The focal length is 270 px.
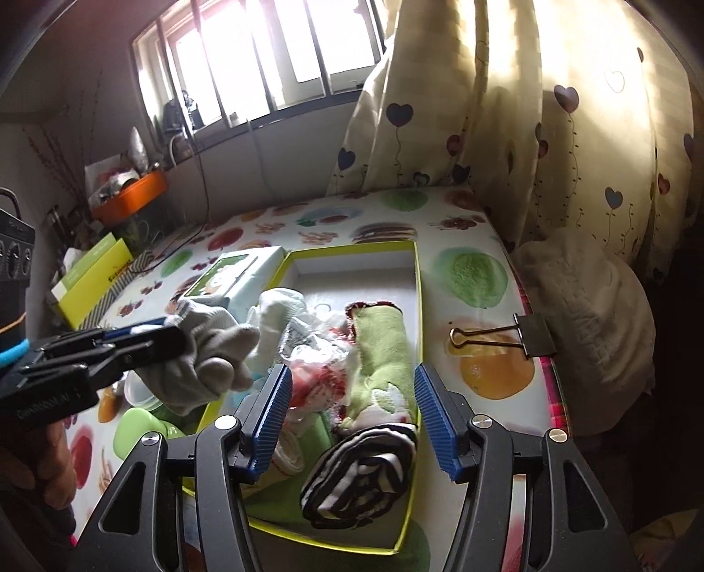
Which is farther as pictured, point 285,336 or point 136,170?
point 136,170

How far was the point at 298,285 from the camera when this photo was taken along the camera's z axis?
32.2 cm

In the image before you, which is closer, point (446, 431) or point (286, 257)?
point (446, 431)

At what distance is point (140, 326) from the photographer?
137mm

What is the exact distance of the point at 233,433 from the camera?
0.231 feet

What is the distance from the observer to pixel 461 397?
9.1 centimetres

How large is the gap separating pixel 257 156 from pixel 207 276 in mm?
460

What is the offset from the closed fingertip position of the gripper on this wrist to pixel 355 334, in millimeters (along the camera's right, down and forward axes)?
(2, -11, 64)

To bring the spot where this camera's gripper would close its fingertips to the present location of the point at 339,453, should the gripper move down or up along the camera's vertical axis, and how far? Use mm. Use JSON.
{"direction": "down", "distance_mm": 43}

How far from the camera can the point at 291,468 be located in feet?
0.435

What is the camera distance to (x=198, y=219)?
2.285 feet

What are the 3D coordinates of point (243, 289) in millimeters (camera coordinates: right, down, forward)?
(-102, -9, 242)

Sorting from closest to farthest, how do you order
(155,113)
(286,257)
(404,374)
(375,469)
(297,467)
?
1. (375,469)
2. (297,467)
3. (404,374)
4. (286,257)
5. (155,113)

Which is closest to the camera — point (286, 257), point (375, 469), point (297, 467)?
point (375, 469)

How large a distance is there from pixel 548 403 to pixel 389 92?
18.46 inches

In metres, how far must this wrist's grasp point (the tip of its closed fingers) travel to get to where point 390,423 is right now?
0.039

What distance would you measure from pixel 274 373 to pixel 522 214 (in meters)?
0.567

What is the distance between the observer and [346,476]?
116 millimetres

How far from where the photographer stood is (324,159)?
549 mm

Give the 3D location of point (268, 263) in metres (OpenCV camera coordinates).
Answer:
(-0.091, -0.039, 0.283)

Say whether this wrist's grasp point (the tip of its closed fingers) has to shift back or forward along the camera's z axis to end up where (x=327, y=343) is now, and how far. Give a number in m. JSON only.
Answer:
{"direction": "forward", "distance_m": 0.034}

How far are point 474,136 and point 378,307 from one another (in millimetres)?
422

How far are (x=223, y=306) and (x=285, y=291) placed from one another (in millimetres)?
69

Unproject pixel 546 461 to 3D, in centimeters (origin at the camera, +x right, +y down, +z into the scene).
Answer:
(5.7, 4.7, 5.3)

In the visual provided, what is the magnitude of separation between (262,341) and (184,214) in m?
0.759

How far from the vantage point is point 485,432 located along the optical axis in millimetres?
69

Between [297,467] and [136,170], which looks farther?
[136,170]
